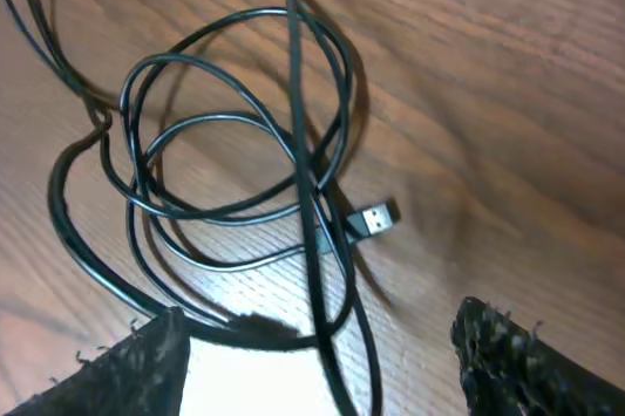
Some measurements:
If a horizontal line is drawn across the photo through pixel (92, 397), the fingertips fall above it.
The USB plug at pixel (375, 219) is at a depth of 19 cm.
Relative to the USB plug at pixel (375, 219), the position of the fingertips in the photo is lower.
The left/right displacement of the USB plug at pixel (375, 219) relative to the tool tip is 3 cm to the right.
